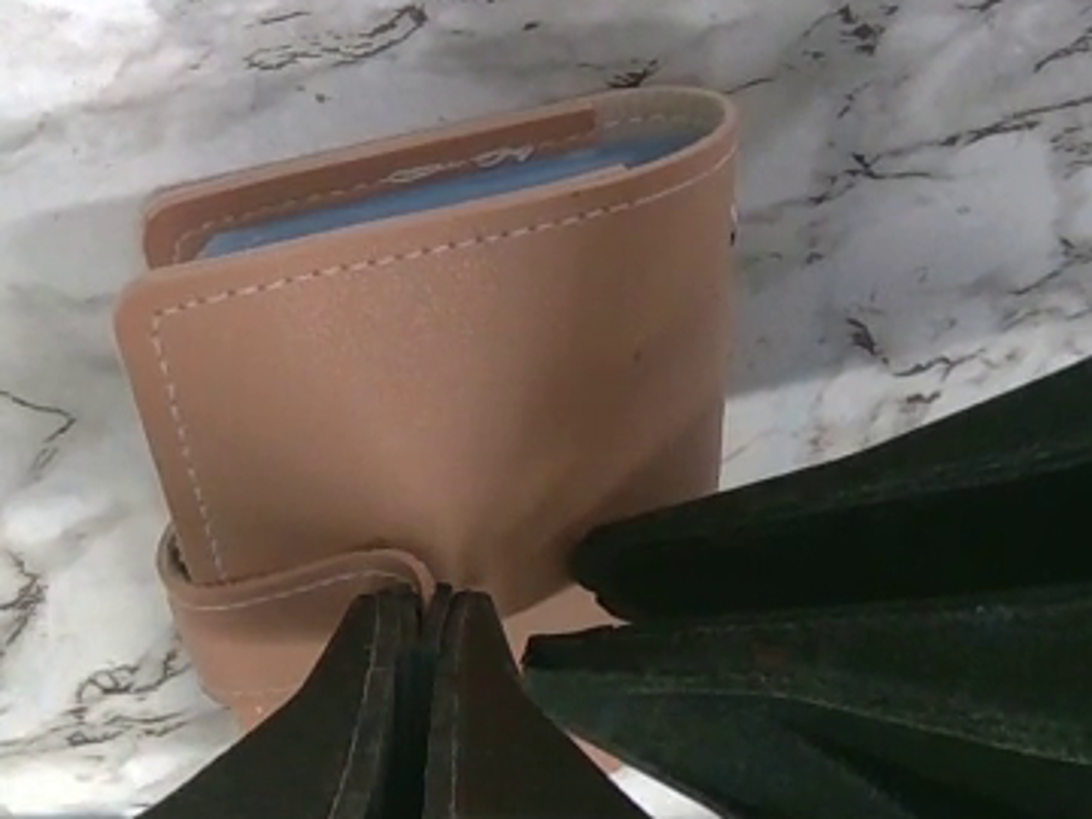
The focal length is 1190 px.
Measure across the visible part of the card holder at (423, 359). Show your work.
Actual span ≈ 6.6 cm
Edges: (404, 139), (507, 625)
Span in pixels = √((507 - 404)² + (625 - 139)²) = 497 px
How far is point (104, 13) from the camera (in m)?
0.126
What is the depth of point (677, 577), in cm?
15.4
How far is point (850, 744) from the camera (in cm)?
12.7
